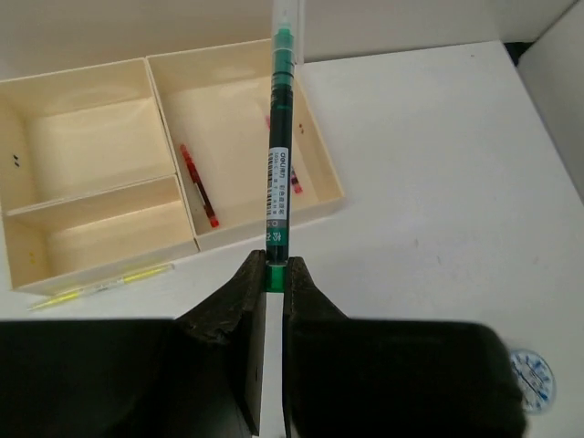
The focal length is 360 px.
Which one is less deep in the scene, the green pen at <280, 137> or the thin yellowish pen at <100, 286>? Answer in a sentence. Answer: In the depth comparison of the green pen at <280, 137> and the thin yellowish pen at <100, 286>, the closer one is the green pen.
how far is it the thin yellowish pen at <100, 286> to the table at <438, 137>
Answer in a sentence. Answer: The distance from the thin yellowish pen at <100, 286> to the table at <438, 137> is 489 mm.
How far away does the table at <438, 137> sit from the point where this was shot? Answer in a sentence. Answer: The depth of the table at <438, 137> is 528 mm.
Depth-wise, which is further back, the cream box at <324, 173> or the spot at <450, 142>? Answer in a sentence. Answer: In terms of distance to the camera, between the cream box at <324, 173> and the spot at <450, 142> the larger belongs to the spot at <450, 142>.
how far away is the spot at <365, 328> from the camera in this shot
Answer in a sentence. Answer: The scene depth at the spot at <365, 328> is 34 mm.
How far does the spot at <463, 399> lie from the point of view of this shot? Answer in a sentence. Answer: In camera coordinates, the spot at <463, 399> has a depth of 30 mm.
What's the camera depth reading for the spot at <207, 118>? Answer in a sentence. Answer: In this image, the depth of the spot at <207, 118> is roughly 473 mm.
